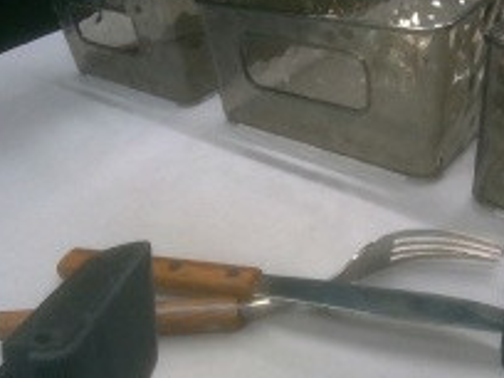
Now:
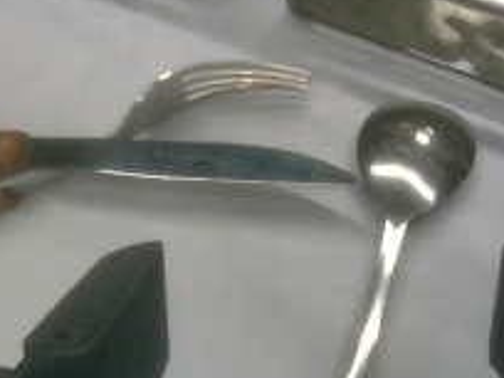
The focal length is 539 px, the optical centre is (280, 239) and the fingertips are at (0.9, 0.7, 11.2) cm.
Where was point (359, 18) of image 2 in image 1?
out of view
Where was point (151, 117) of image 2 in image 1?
[362, 269]
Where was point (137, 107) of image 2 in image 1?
[356, 259]
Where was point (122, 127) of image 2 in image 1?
[340, 274]
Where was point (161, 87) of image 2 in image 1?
[373, 247]
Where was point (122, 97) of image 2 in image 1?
[330, 254]
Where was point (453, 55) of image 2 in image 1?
out of view
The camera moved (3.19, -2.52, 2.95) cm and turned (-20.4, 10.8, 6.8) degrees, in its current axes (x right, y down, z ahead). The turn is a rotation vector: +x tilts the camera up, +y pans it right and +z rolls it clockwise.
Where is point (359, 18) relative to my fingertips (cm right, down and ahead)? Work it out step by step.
Same point in image 1: out of view, so can't triangulate
Depth by eye ≈ 19.2 cm
Right of the camera = (x − centre x) × depth / focal length = (359 − 280) × 19.2 / 539 = 2.8 cm
Down from the camera = (y − centre y) × depth / focal length = (18 − 239) × 19.2 / 539 = -7.9 cm
From the fingertips = (right, down, depth) − fingertips = (2.8, -7.9, 19.2) − (0.9, 0.7, 11.2) = (1.9, -8.6, 8.0) cm
Between the fingers? no
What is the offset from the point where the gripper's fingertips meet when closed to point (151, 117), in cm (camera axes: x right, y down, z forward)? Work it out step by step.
Same point in image 1: (362, 269)
Lens distortion: small
Without the rotation = (362, 269) rotated by (20.4, -10.8, -6.8) degrees = (252, 68)
Shift in x = 252 − 151 = 101 px
Pixels from centre = 252 − 280 = -28 px
Depth = (focal length × move right − pixels from centre × move ahead) / shift = (539 × 3.19 − (-28) × 2.95) / 101 = (1719.41 − (-82.6)) / 101 = 1802.01 / 101 = 17.8 cm
Right of the camera = (x − centre x) × depth / focal length = (151 − 280) × 17.8 / 539 = -4.3 cm
Down from the camera = (y − centre y) × depth / focal length = (117 − 239) × 17.8 / 539 = -4.0 cm
From the fingertips = (right, down, depth) − fingertips = (-4.3, -4.0, 17.8) − (0.9, 0.7, 11.2) = (-5.2, -4.7, 6.6) cm
Between the fingers? no
